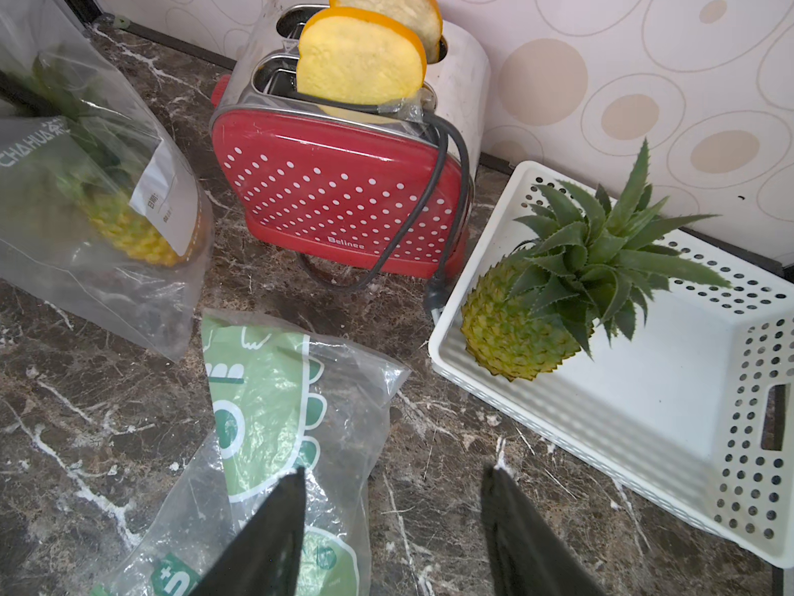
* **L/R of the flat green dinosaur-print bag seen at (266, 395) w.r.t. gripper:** left
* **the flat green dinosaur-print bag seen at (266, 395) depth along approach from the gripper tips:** 15.5 centimeters
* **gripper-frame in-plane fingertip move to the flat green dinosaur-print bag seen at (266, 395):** 10.7 centimeters left, 10.6 centimeters down
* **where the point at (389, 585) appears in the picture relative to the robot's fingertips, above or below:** below
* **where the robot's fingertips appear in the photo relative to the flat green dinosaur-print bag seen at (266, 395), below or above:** below
